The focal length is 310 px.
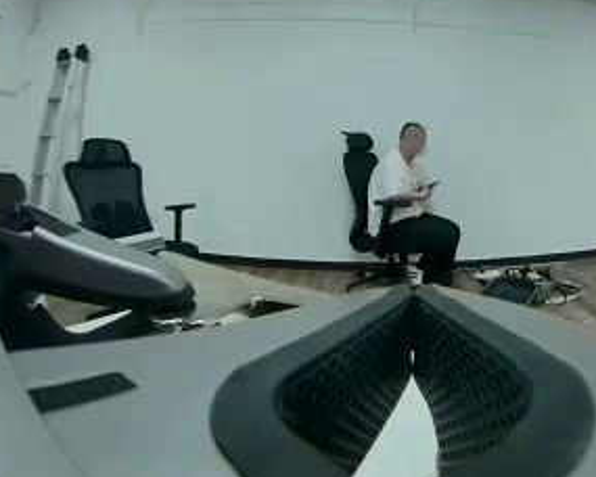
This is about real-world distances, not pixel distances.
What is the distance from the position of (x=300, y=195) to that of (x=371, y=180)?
0.69 meters

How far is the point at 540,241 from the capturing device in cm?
222.6

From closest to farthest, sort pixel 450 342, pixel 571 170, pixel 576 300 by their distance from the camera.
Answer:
pixel 450 342, pixel 576 300, pixel 571 170

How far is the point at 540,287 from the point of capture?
5.557 ft

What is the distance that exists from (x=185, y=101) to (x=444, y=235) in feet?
7.58

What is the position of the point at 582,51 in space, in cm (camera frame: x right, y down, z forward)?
(242.6, -151.2, 165.5)

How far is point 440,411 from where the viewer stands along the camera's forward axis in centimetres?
10.2

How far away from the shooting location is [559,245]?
7.204 feet

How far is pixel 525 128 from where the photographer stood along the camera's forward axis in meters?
2.00

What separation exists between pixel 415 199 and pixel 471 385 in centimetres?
192.2

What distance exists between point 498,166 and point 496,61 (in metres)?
0.90

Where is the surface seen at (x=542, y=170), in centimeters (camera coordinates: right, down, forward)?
(197.7, -44.4, 205.7)

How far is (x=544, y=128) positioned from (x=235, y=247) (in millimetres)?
2789

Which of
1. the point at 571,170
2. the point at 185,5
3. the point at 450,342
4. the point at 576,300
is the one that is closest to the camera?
the point at 450,342

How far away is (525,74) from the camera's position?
187.2 cm

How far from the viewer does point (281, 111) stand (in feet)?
7.99

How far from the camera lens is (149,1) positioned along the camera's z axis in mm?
2503

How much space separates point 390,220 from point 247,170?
1.24m

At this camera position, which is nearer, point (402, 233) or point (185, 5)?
point (402, 233)

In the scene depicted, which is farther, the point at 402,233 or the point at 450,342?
the point at 402,233

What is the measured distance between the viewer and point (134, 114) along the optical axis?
2.77 m

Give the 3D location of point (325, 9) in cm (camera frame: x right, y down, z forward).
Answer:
(10.1, -180.6, 214.7)

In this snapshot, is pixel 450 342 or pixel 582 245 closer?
pixel 450 342
